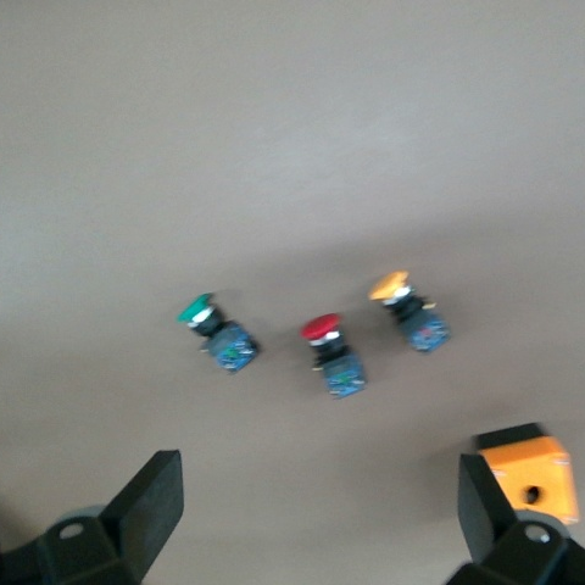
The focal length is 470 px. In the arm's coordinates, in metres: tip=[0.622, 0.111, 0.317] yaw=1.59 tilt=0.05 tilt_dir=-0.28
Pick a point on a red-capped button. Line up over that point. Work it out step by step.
Red-capped button: at (324, 323)
Where the gripper would land: (347, 301)
Offset right in the image ≈ -0.021 m
Offset up in the image ≈ -0.019 m
Image right, in the arm's axes = (cos(yaw), sin(yaw)) = (cos(1.59), sin(1.59)) = (-0.019, 1.000)
Image up, in the arm's axes = (-sin(yaw), cos(yaw)) = (-1.000, -0.019)
Move = offset right × image right + offset up × image up = -0.021 × (-0.019, 1.000) + (-0.019) × (-1.000, -0.019) = (0.019, -0.021) m
New position = tip + move = (0.622, 0.111) + (0.019, -0.021) = (0.641, 0.090) m
Distance to move = √(0.019² + (-0.021)²) = 0.028 m
Already lined up (within 0.02 m)? 0.028 ≥ 0.02, so no
